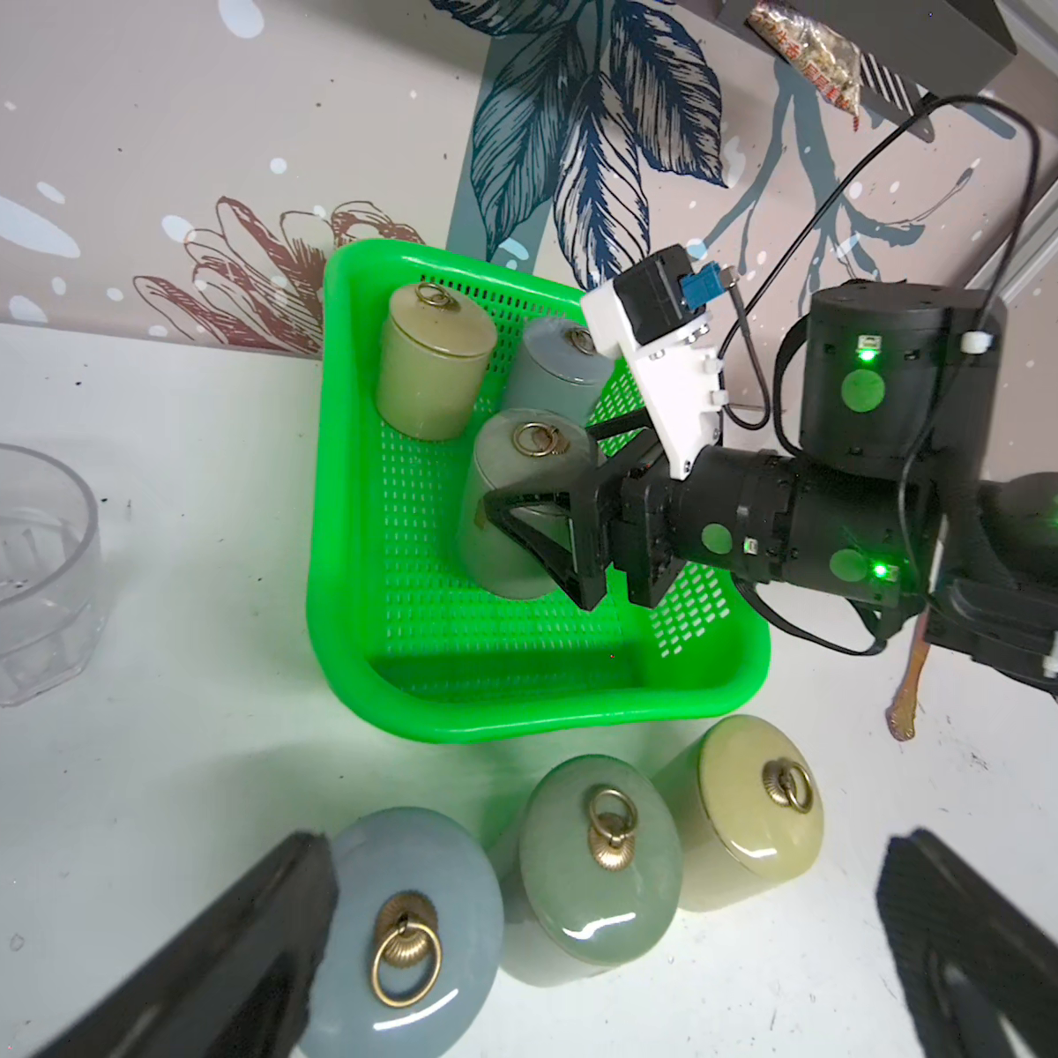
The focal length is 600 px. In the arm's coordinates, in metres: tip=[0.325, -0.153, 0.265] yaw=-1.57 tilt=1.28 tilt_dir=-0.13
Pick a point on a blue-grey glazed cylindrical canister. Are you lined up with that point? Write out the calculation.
Blue-grey glazed cylindrical canister: at (406, 972)
Going straight down, the gripper lands at: (417, 1008)
Offset right in the picture ≈ -0.006 m
Offset up in the picture ≈ 0.009 m
Picture right, in the arm's axes = (cos(yaw), sin(yaw)) = (cos(-1.57), sin(-1.57)) = (0.001, -1.000)
Picture up, in the arm's axes = (-sin(yaw), cos(yaw)) = (1.000, 0.001)
Move = offset right · picture right + offset up · picture up = -0.006 · (0.001, -1.000) + 0.009 · (1.000, 0.001) = (0.009, 0.006) m
Target = tip + move = (0.325, -0.153) + (0.009, 0.006) = (0.334, -0.147) m
Distance to move = √(0.009² + 0.006²) = 0.011 m
Lined up (within 0.02 m)? 0.011 < 0.02, so yes
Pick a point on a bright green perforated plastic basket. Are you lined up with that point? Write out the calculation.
Bright green perforated plastic basket: at (448, 663)
Going straight down, the gripper lands at: (417, 1008)
Offset right in the picture ≈ -0.003 m
Offset up in the picture ≈ 0.173 m
Picture right, in the arm's axes = (cos(yaw), sin(yaw)) = (cos(-1.57), sin(-1.57)) = (0.001, -1.000)
Picture up, in the arm's axes = (-sin(yaw), cos(yaw)) = (1.000, 0.001)
Move = offset right · picture right + offset up · picture up = -0.003 · (0.001, -1.000) + 0.173 · (1.000, 0.001) = (0.173, 0.003) m
Target = tip + move = (0.325, -0.153) + (0.173, 0.003) = (0.498, -0.150) m
Distance to move = √(0.173² + 0.003²) = 0.173 m
Lined up (within 0.02 m)? 0.173 ≥ 0.02, so no
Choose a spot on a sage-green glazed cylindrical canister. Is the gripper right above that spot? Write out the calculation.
Sage-green glazed cylindrical canister: at (589, 850)
Going straight down, the gripper lands at: (417, 1008)
Offset right in the picture ≈ 0.060 m
Offset up in the picture ≈ 0.053 m
Picture right, in the arm's axes = (cos(yaw), sin(yaw)) = (cos(-1.57), sin(-1.57)) = (0.001, -1.000)
Picture up, in the arm's axes = (-sin(yaw), cos(yaw)) = (1.000, 0.001)
Move = offset right · picture right + offset up · picture up = 0.060 · (0.001, -1.000) + 0.053 · (1.000, 0.001) = (0.053, -0.060) m
Target = tip + move = (0.325, -0.153) + (0.053, -0.060) = (0.378, -0.213) m
Distance to move = √(0.053² + (-0.060)²) = 0.080 m
Lined up (within 0.02 m)? 0.080 ≥ 0.02, so no
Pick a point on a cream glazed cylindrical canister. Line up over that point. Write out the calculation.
Cream glazed cylindrical canister: at (741, 795)
Going straight down, the gripper lands at: (417, 1008)
Offset right in the picture ≈ 0.144 m
Offset up in the picture ≈ 0.088 m
Picture right, in the arm's axes = (cos(yaw), sin(yaw)) = (cos(-1.57), sin(-1.57)) = (0.001, -1.000)
Picture up, in the arm's axes = (-sin(yaw), cos(yaw)) = (1.000, 0.001)
Move = offset right · picture right + offset up · picture up = 0.144 · (0.001, -1.000) + 0.088 · (1.000, 0.001) = (0.088, -0.144) m
Target = tip + move = (0.325, -0.153) + (0.088, -0.144) = (0.413, -0.297) m
Distance to move = √(0.088² + (-0.144)²) = 0.169 m
Lined up already (within 0.02 m)? 0.169 ≥ 0.02, so no
